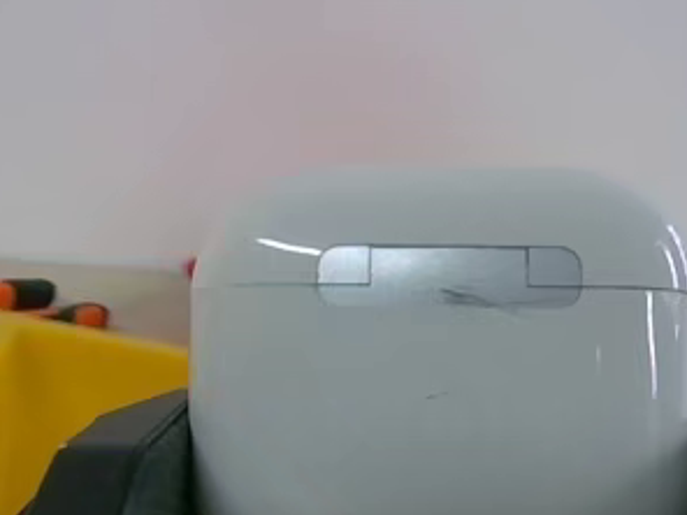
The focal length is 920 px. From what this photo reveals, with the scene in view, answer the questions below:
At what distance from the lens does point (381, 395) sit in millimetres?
87

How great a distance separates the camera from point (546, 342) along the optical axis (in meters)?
0.09

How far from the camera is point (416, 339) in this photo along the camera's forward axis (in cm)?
8.8

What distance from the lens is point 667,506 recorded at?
84 mm

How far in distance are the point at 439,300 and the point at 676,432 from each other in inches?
1.02

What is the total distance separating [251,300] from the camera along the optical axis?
0.297 ft

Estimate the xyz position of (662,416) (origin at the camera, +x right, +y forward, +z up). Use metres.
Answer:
(0.030, 0.085, -0.015)

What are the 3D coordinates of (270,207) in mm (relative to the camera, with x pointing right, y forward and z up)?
(-7, 93, 5)

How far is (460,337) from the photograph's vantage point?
8.7cm

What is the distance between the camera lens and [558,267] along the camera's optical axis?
0.09 meters

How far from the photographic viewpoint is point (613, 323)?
0.09 meters

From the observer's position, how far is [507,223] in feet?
0.29

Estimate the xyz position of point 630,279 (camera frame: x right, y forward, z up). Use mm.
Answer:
(28, 88, -2)
